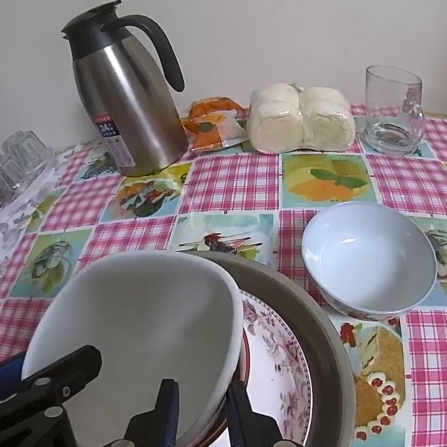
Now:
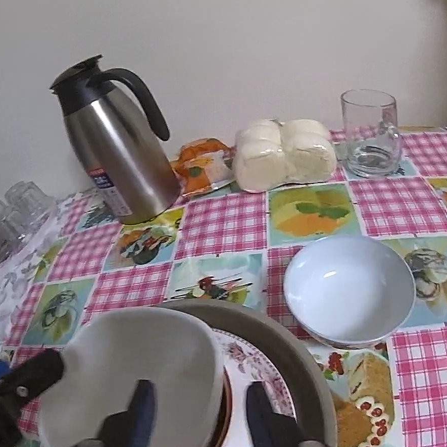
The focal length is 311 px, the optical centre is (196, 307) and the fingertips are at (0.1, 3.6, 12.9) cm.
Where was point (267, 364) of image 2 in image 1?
[282, 327]
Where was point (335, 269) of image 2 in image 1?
[353, 236]
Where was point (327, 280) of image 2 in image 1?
[345, 246]
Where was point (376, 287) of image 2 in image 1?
[395, 259]
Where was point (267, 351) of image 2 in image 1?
[283, 313]
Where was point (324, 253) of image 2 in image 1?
[343, 219]
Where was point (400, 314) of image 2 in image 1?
[418, 290]
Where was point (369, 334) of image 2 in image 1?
[386, 306]
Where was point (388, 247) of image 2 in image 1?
[409, 221]
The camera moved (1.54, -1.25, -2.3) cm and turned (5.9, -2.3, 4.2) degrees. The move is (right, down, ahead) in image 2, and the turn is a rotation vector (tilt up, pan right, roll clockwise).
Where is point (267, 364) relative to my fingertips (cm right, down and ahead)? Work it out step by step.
In image 1: (282, 327)
Lens distortion: small
Corrected for the turn = (282, 327) rotated by (-5.9, 2.3, -4.2) degrees = (299, 353)
Shift in x = 299 - 267 = 32 px
Pixels from centre = 299 - 196 = 103 px
Depth = (focal length · move right - pixels from centre · move ahead) / shift = (311 · 1.54 - 103 · (-2.3)) / 32 = (478.94 - (-236.9)) / 32 = 715.84 / 32 = 22.4 cm
Right of the camera ≈ 5.3 cm
Down from the camera ≈ 4.3 cm
Offset = (right, down, depth) - fingertips = (5.3, 4.3, 22.4) - (0.1, 3.6, 12.9) = (5.2, 0.7, 9.5) cm
Between the fingers? no
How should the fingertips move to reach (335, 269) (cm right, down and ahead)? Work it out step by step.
In image 1: (353, 236)
Lens distortion: too large to triangulate
Depth ≈ 27.3 cm
Right of the camera ≈ 13.1 cm
Down from the camera ≈ -3.6 cm
Offset = (right, down, depth) - fingertips = (13.1, -3.6, 27.3) - (0.1, 3.6, 12.9) = (13.0, -7.2, 14.4) cm
Between the fingers? no
